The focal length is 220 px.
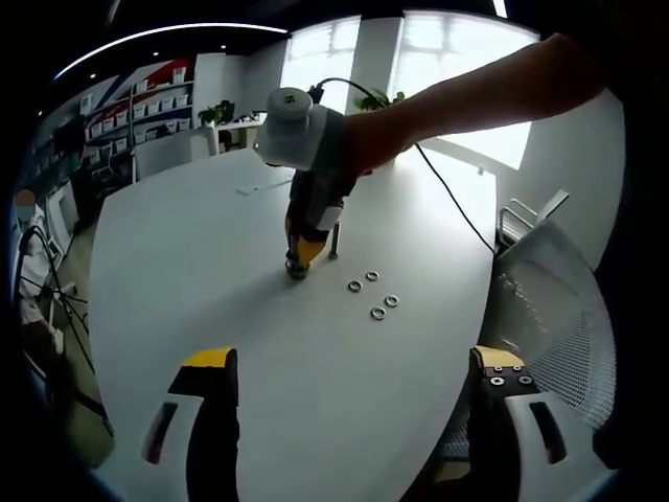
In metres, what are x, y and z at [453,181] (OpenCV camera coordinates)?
(0.513, -0.357, 0.928)

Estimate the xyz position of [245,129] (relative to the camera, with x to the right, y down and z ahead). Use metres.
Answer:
(-1.502, -1.900, 2.671)

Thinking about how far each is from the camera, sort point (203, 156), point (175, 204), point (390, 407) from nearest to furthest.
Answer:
point (390, 407)
point (175, 204)
point (203, 156)

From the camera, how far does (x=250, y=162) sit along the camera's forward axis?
2.522ft

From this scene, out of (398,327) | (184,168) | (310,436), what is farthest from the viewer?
(184,168)

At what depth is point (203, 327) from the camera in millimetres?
210

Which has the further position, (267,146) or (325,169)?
(325,169)

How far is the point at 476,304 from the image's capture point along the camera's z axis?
300 millimetres

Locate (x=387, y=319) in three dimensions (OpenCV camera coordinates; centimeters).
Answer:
(5.1, 7.8, 26.3)

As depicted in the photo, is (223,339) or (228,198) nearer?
(223,339)

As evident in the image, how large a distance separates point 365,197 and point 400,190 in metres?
0.163

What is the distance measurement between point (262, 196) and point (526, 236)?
617 millimetres

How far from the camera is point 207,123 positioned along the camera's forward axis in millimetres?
2338

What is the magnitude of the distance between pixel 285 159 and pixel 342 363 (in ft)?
0.665

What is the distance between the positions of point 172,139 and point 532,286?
143.1 cm

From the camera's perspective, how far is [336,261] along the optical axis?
34.1 centimetres

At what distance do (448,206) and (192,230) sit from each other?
69.2 cm

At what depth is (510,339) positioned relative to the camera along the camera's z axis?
0.247 meters

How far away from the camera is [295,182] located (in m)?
0.257

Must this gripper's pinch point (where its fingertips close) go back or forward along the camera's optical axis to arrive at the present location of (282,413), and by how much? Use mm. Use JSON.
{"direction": "forward", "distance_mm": 41}

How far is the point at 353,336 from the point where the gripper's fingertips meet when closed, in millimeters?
127

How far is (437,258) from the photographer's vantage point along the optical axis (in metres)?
0.386

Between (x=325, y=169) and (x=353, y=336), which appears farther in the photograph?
(x=353, y=336)

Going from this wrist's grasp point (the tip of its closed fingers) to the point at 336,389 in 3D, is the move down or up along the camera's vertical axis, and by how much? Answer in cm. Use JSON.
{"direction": "down", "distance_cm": 6.9}

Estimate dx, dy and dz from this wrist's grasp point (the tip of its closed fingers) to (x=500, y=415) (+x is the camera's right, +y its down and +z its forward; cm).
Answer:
(4.9, -0.4, -6.9)

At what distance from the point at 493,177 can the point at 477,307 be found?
1.745m

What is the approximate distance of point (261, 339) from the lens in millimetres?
217
